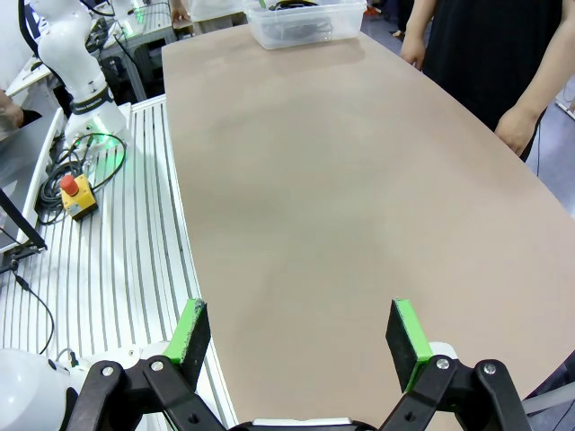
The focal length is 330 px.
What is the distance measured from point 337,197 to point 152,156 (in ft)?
1.799

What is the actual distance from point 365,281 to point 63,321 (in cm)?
56.8

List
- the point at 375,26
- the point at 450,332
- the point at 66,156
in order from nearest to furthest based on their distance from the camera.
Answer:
the point at 450,332 → the point at 66,156 → the point at 375,26

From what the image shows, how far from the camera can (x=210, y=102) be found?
64.6 cm

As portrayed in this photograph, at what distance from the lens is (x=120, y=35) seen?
4.940 ft

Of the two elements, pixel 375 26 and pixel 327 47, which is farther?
pixel 375 26

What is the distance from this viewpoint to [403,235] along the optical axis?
0.415m

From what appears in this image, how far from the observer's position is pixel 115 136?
825 mm

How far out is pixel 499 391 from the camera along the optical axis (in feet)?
0.239

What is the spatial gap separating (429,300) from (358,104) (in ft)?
1.356

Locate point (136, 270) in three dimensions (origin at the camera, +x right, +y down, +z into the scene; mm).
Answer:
(-295, 95, 577)

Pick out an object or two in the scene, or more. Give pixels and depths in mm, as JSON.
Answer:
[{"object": "bin", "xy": [305, 21], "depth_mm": 733}]

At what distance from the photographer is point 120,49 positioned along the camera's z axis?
5.091ft

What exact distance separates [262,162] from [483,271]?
0.369 metres

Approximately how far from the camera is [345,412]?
28.7 cm

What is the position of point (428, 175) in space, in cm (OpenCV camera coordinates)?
(22.2, -7.3, 47.8)

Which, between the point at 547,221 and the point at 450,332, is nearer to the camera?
the point at 450,332

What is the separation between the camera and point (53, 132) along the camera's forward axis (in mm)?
830
